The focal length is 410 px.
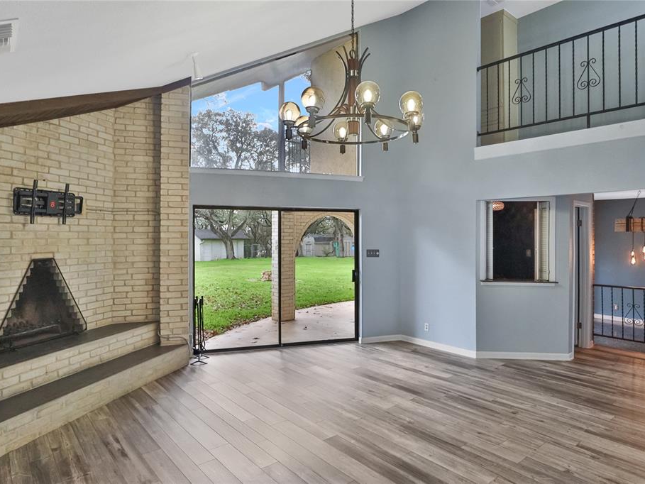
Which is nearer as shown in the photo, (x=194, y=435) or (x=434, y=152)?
(x=194, y=435)

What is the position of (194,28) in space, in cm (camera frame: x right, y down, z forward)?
(-104, -174, 330)

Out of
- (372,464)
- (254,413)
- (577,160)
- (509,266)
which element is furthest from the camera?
(509,266)

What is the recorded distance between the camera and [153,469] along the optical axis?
2919 millimetres

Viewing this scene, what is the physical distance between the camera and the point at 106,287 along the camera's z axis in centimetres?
512

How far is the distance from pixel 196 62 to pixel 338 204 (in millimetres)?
2893

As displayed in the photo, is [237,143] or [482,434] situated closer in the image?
[482,434]

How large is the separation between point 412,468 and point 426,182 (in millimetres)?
4221

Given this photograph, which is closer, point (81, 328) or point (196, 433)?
point (196, 433)

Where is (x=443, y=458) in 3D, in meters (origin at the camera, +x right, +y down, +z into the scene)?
(0.92, 1.64, 3.06)

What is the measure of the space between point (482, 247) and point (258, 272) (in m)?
3.27

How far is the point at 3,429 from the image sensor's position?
314 centimetres

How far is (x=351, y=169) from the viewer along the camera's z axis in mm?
6508

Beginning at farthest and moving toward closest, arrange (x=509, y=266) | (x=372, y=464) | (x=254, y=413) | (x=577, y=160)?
(x=509, y=266) > (x=577, y=160) > (x=254, y=413) > (x=372, y=464)

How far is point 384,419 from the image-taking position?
3.73 m

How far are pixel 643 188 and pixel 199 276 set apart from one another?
5434mm

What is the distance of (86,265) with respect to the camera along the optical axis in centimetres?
486

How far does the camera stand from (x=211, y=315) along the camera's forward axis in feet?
19.7

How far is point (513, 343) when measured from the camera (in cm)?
553

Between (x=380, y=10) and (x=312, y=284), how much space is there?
4.30 metres

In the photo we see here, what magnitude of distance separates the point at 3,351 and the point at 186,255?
7.06 ft

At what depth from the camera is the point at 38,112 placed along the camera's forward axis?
12.4 ft

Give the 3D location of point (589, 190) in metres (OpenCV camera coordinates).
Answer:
(3.01, -0.58, 4.57)
